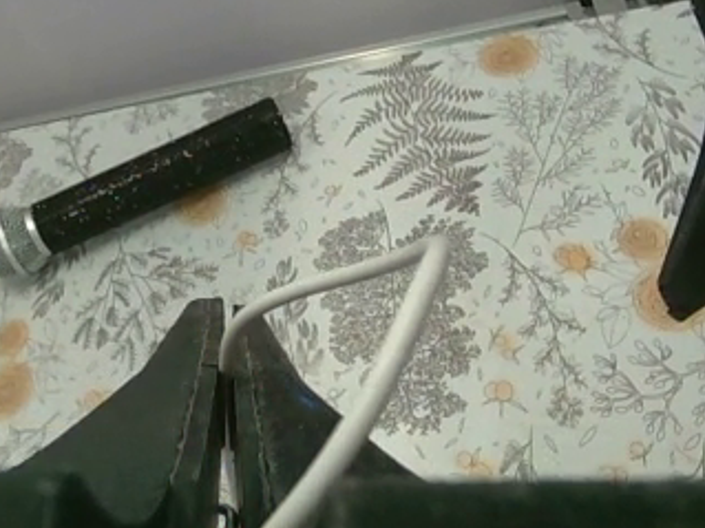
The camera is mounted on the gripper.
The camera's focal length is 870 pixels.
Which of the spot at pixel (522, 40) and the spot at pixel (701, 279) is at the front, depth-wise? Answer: spot at pixel (701, 279)
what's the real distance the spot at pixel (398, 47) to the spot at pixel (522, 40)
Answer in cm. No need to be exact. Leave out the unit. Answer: 9
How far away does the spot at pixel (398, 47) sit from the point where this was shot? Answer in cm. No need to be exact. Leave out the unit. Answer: 65
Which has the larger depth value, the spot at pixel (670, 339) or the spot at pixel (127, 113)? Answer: spot at pixel (127, 113)
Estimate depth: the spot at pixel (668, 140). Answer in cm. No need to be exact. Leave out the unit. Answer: 55
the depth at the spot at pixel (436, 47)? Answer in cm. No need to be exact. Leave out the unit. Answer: 64
